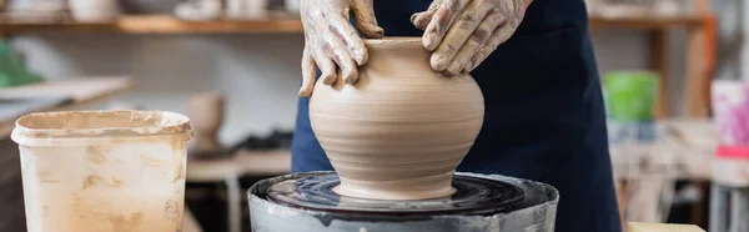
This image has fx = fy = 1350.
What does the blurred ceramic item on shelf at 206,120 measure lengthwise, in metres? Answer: About 0.14 metres
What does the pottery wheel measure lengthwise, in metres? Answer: About 0.28 metres
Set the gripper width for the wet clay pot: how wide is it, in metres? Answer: About 0.18 metres
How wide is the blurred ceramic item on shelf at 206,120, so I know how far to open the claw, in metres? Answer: About 0.07 metres
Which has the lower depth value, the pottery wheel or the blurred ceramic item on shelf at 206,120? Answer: The pottery wheel
